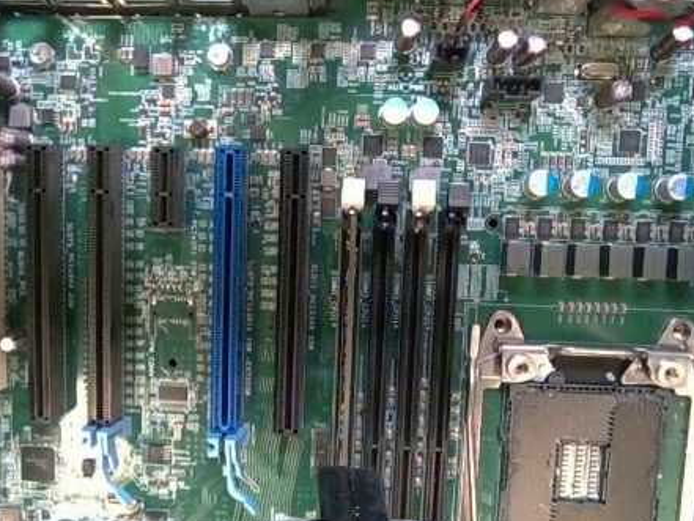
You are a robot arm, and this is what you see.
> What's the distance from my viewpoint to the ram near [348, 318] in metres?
About 0.198m
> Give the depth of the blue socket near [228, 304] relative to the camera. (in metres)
About 0.193m
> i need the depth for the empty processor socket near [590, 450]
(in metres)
About 0.202m
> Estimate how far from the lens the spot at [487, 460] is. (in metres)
About 0.202m
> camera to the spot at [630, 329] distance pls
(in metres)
About 0.203m
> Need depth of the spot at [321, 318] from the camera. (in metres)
About 0.200m
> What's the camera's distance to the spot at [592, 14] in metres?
About 0.195m
